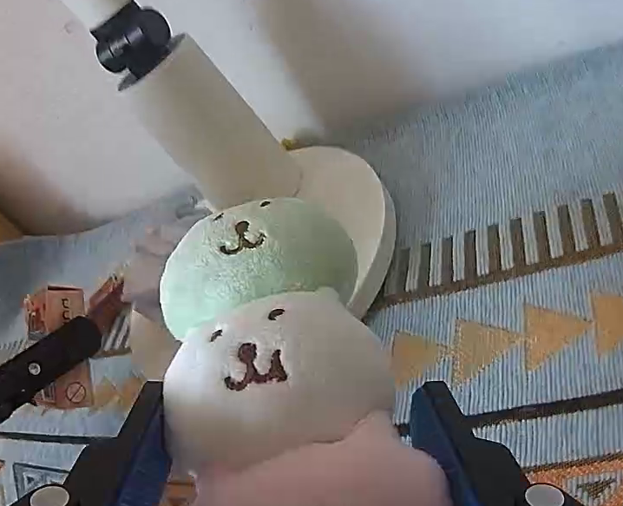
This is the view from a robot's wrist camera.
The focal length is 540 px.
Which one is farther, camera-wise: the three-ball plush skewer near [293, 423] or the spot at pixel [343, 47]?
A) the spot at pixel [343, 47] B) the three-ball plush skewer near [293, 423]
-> A
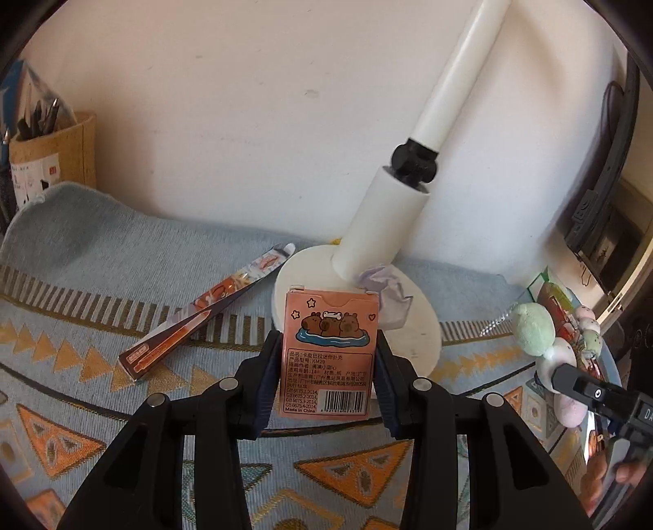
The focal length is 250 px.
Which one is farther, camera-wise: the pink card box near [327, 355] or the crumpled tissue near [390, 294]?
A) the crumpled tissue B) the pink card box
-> A
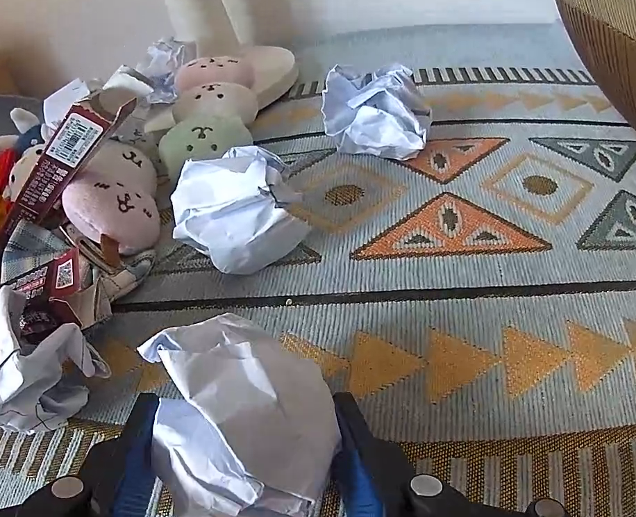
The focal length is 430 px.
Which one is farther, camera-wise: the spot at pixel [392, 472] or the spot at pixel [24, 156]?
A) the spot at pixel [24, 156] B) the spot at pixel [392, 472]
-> A
